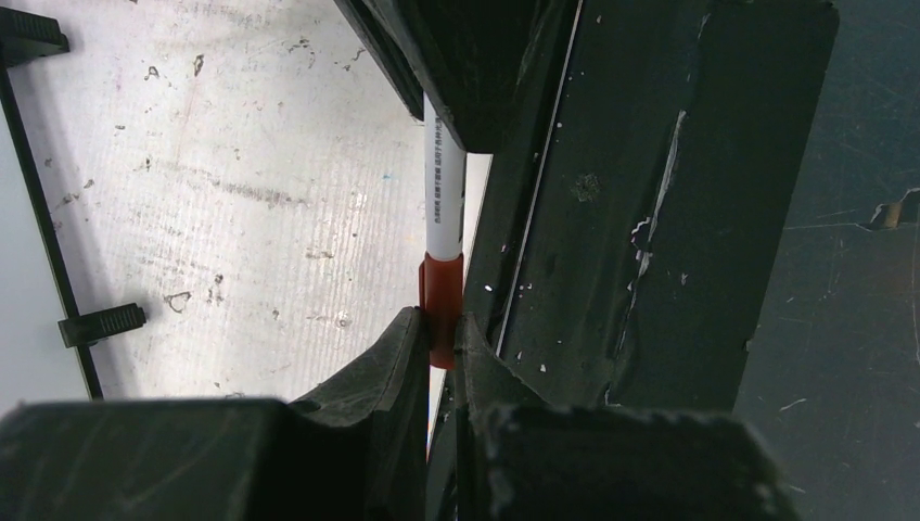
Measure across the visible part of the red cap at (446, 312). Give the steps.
Actual size ≈ 1.1 cm
Endpoints: (424, 312), (461, 312)
Size in the image = 461 - 424 = 37 px
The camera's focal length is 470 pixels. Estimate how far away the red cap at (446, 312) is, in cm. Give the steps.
Depth = focal length × actual size / size in the image = 470 × 1.1 / 37 = 14.0 cm
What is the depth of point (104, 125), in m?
0.238
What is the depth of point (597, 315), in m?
0.254
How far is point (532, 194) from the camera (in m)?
0.250
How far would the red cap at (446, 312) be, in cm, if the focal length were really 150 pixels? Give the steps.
Depth = focal length × actual size / size in the image = 150 × 1.1 / 37 = 4.5 cm
